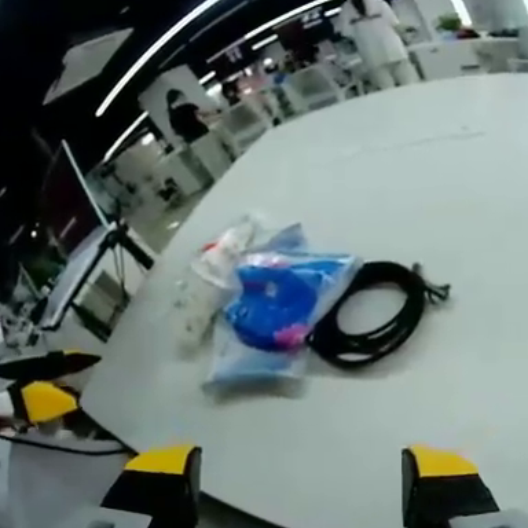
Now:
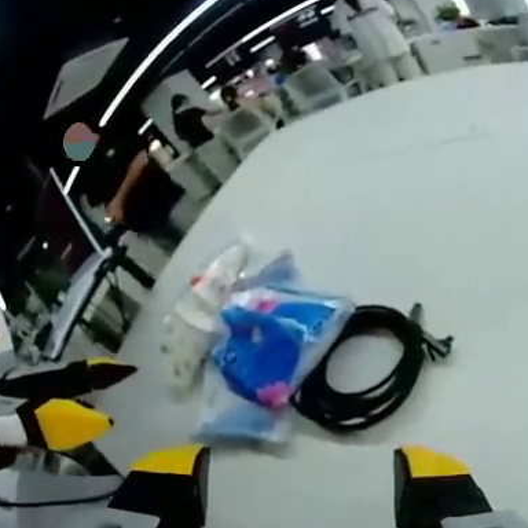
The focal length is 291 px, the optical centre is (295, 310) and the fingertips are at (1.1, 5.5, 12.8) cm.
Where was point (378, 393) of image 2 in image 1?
[385, 333]
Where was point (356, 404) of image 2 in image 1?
[365, 344]
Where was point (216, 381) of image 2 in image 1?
[227, 335]
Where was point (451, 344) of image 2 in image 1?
[449, 291]
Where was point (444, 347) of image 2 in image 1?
[443, 291]
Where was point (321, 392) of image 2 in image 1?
[332, 335]
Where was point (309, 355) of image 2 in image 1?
[323, 301]
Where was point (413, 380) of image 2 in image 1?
[416, 321]
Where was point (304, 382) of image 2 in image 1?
[317, 326]
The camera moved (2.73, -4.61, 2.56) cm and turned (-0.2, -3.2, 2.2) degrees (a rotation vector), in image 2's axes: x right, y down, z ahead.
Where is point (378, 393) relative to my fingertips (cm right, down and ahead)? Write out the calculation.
Same point in image 1: (385, 333)
Lens distortion: too large to triangulate
Depth by eye ≈ 19.6 cm
Right of the camera ≈ 6.0 cm
Down from the camera ≈ 6.0 cm
Offset = (right, down, depth) - fingertips = (6.0, 6.0, 19.6) - (1.1, 5.5, 12.8) = (4.9, 0.5, 6.8) cm
If I closed now, would that point be between the fingertips? no
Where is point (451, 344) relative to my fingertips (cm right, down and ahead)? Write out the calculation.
Same point in image 1: (449, 291)
Lens distortion: too large to triangulate
Depth by eye ≈ 19.4 cm
Right of the camera ≈ 11.7 cm
Down from the camera ≈ 2.5 cm
Offset = (right, down, depth) - fingertips = (11.7, 2.5, 19.4) - (1.1, 5.5, 12.8) = (10.6, -3.0, 6.6) cm
If I closed now, would that point be between the fingertips? no
